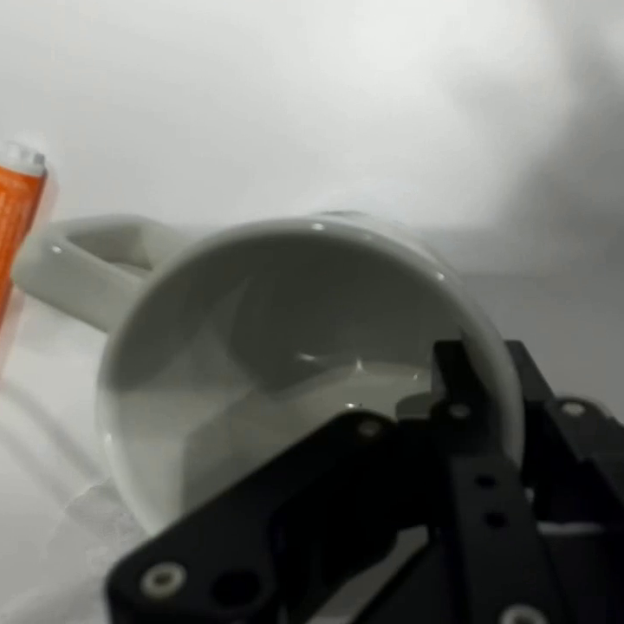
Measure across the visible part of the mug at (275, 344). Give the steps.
Actual size ≈ 9.2 cm
Opposite edges: (98, 379), (476, 305)
Size in the image = √((476 − 98)² + (379 − 305)²) = 385 px
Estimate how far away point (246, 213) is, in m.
0.221
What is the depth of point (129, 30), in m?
0.207
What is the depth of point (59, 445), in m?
0.239
